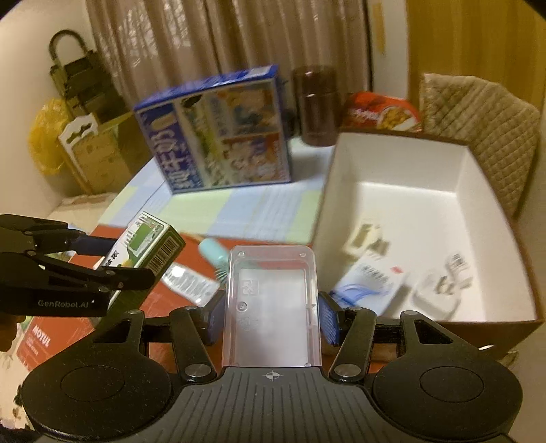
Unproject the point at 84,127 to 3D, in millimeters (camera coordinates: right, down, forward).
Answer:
(-1189, -689, 1197)

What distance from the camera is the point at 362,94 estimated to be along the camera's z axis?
514 mm

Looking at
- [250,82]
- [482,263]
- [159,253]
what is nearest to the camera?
[159,253]

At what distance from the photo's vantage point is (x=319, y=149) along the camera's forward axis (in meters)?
0.588

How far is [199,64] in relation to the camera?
1.315m

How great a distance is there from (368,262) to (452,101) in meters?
0.526

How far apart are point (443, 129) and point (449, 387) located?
0.698m

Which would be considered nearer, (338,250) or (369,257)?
(369,257)

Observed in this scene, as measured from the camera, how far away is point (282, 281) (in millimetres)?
138

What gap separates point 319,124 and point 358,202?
0.245 m

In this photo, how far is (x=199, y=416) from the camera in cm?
4.1

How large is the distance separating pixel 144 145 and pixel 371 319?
4.892ft

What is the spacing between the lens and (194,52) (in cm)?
125.1

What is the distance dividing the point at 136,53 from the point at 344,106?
1642mm

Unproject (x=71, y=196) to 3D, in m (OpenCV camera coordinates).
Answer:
(-1.394, -0.279, 1.364)

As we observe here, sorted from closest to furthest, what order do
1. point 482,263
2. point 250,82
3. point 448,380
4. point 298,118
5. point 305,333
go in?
point 448,380
point 305,333
point 482,263
point 250,82
point 298,118

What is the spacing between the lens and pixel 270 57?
1253 millimetres

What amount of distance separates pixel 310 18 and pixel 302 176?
3.710ft

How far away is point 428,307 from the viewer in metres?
0.260

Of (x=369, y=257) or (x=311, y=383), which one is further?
(x=369, y=257)

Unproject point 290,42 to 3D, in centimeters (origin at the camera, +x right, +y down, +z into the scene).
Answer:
(10.3, -106.5, 111.1)

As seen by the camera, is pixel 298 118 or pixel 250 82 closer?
pixel 250 82

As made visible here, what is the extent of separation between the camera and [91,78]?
1310mm
